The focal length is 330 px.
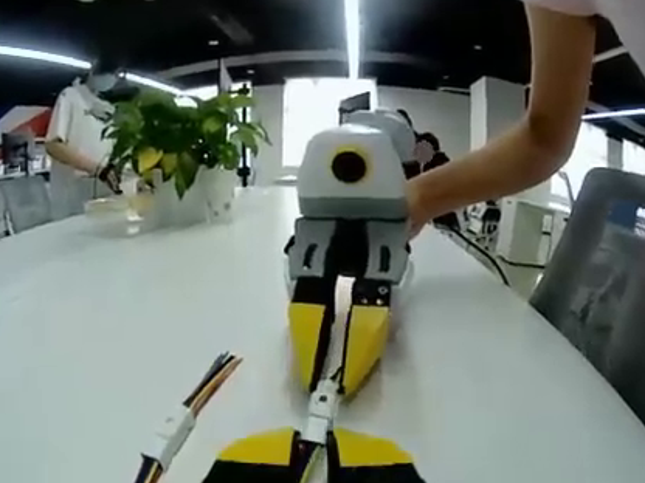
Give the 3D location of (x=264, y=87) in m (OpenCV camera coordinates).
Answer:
(-1.049, -2.864, 5.504)

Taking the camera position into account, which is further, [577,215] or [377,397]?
[577,215]

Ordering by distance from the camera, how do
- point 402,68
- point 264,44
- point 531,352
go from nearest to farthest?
point 531,352, point 264,44, point 402,68

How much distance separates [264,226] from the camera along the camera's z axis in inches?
25.41

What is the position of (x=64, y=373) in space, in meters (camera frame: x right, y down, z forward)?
(-0.174, 0.083, 0.155)

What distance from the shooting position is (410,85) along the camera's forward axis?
5330mm

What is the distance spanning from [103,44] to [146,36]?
0.67 meters

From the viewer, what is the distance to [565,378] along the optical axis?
0.17 m

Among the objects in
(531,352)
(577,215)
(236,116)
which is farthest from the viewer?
(236,116)

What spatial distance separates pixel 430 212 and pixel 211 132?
0.50m

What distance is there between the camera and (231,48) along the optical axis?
4412 mm

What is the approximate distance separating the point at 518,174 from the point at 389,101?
5.74 metres

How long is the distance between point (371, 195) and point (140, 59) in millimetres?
5763

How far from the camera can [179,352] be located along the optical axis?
0.20 metres

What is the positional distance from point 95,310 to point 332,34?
4.87 metres

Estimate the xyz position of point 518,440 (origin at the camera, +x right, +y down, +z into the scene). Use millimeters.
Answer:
(101, 97, 120)

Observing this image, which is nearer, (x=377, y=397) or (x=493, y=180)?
(x=377, y=397)

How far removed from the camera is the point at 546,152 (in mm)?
304

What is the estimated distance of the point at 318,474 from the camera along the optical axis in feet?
0.33

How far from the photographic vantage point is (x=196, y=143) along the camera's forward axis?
2.070ft

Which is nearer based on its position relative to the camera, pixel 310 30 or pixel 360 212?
pixel 360 212

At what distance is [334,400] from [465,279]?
28.5 cm

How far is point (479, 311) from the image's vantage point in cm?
27.6
